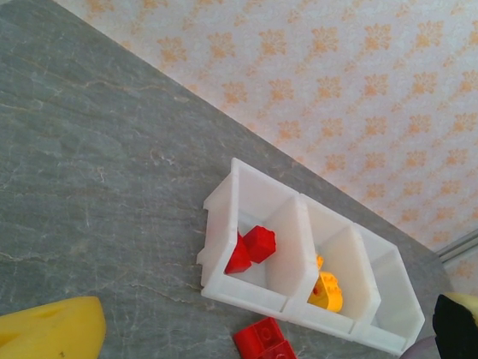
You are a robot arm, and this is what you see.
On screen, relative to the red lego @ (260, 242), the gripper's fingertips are lower.
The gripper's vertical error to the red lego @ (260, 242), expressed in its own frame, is 18.6 cm down.
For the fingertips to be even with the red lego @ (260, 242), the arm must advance 30.0 cm.
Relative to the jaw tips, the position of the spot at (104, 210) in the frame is higher.
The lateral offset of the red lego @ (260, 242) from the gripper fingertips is 0.9 cm left.
